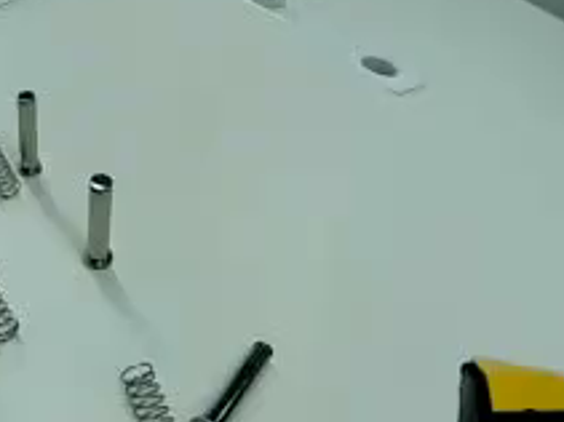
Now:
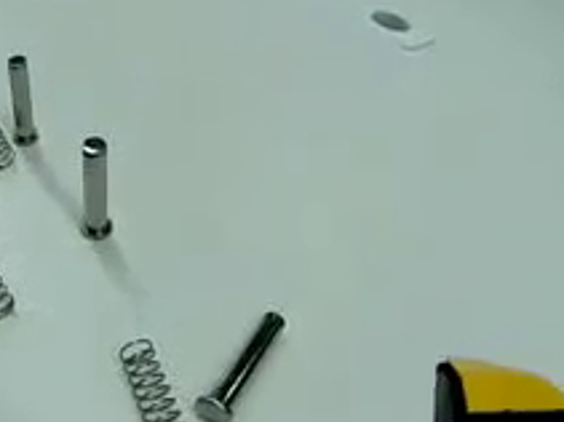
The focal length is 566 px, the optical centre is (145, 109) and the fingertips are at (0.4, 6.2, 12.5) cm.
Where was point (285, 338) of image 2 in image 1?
[273, 366]
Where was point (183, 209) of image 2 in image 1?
[179, 242]
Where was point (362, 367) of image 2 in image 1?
[347, 393]
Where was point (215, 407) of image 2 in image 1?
out of view
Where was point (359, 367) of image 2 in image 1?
[345, 393]
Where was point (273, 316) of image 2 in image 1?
[262, 345]
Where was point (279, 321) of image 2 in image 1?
[267, 350]
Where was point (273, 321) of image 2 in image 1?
[263, 350]
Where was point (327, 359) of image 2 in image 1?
[316, 385]
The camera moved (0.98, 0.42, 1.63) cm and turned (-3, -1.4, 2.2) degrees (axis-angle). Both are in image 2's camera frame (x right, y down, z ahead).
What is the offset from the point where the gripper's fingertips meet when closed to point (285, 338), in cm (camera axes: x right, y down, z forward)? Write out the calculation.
Match in image 1: (273, 366)
Lens distortion: too large to triangulate
Depth: about 24.0 cm
Right of the camera: about 6.4 cm
Down from the camera: about 10.6 cm
Offset = (right, down, depth) - fingertips = (6.4, 10.6, 24.0) - (0.4, 6.2, 12.5) = (6.0, 4.4, 11.5) cm
Between the fingers? no
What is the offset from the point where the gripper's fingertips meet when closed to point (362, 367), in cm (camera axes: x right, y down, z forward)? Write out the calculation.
Match in image 1: (347, 393)
Lens distortion: too large to triangulate
Depth: about 22.5 cm
Right of the camera: about 9.8 cm
Down from the camera: about 11.8 cm
Offset = (right, down, depth) - fingertips = (9.8, 11.8, 22.5) - (0.4, 6.2, 12.5) = (9.4, 5.6, 10.0) cm
Between the fingers? no
